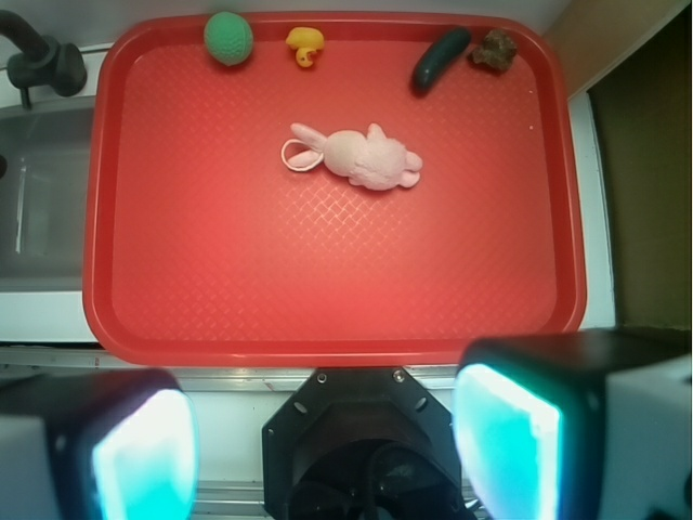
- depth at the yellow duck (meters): 0.302
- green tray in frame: No.
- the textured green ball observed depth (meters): 0.287
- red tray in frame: Yes.
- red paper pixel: Not found.
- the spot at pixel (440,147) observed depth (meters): 0.309
